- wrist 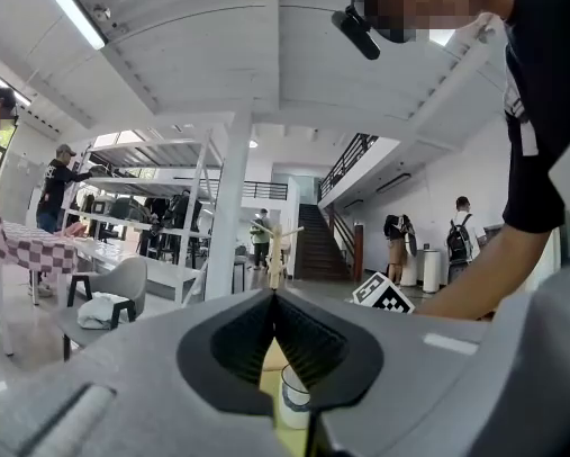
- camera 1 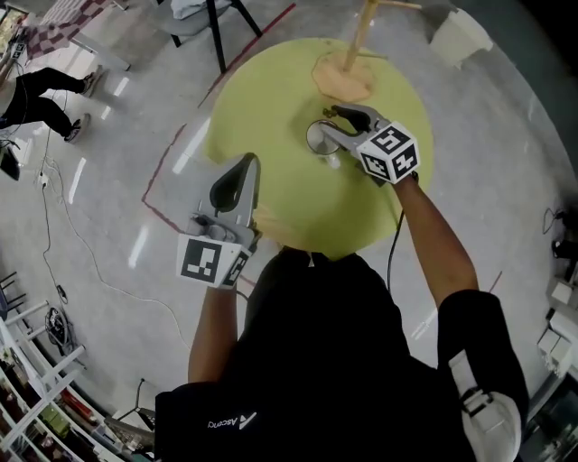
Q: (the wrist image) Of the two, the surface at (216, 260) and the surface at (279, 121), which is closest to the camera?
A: surface at (216, 260)
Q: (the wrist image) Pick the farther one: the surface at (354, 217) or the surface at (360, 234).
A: surface at (354, 217)
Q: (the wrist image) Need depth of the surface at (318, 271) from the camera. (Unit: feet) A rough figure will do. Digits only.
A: 14
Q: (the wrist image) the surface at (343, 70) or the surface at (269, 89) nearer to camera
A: surface at (343, 70)
